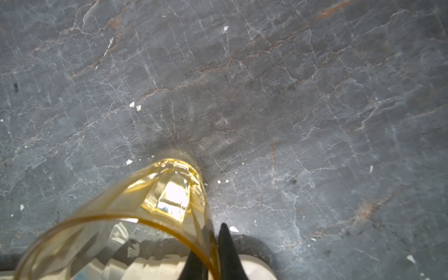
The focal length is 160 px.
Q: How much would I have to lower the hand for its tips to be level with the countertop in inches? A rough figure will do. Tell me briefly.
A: The drop is 2 inches.
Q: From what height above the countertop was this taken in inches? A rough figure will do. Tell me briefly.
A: The camera is at 6 inches.
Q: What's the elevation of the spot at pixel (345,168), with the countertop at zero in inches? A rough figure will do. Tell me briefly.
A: Its height is 0 inches.
